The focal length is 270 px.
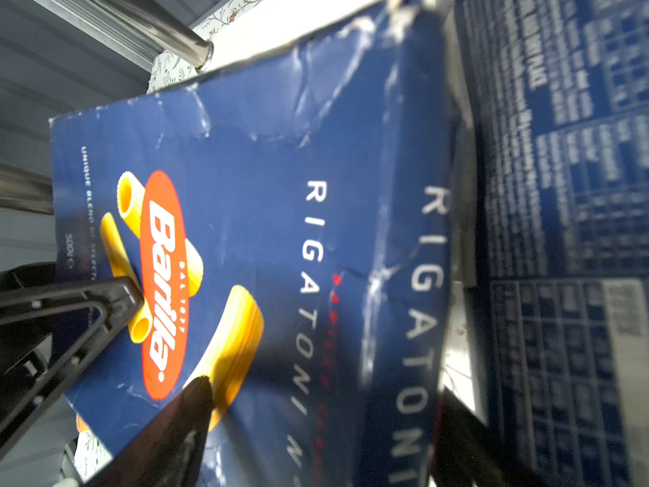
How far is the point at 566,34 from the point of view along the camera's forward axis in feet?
0.241

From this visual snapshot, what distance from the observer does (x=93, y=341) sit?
125 millimetres

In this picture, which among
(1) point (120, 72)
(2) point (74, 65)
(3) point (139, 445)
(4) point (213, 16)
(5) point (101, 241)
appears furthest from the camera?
(1) point (120, 72)

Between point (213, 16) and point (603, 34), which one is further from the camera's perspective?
point (213, 16)

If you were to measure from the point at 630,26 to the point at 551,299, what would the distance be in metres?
0.064

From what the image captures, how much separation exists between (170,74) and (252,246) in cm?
53.2

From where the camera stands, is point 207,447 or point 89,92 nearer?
point 207,447

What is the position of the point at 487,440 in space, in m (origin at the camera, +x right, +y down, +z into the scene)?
(0.039, 0.044, 0.068)

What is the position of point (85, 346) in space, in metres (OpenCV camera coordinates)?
(-0.114, 0.046, 0.127)

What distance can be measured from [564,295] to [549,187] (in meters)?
0.025

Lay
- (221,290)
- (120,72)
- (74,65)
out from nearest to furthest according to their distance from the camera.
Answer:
(221,290)
(74,65)
(120,72)

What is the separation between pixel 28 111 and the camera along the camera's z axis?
0.421 m

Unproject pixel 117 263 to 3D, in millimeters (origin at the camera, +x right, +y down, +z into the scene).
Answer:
(-103, 9, 133)

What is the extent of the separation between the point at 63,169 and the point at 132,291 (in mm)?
93

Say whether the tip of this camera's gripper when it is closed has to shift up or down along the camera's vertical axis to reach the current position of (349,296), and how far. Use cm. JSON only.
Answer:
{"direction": "up", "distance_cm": 3.9}

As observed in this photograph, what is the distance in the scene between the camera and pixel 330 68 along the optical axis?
0.058m

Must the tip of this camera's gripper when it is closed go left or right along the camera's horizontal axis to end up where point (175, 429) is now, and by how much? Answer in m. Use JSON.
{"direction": "left", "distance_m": 0.038}

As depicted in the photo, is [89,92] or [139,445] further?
[89,92]

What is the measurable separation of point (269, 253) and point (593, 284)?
7.7 cm

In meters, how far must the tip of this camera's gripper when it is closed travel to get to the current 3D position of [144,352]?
0.079

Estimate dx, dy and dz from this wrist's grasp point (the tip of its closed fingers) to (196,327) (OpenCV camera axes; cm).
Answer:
(-4.2, -2.2, -0.2)

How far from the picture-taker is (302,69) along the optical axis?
0.202ft

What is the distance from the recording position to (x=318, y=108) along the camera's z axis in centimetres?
6.1

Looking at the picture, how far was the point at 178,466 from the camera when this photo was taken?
0.077 meters

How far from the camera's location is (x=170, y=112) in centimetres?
9.6

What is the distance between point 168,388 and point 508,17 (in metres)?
0.165

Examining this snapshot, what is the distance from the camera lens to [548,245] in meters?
0.070
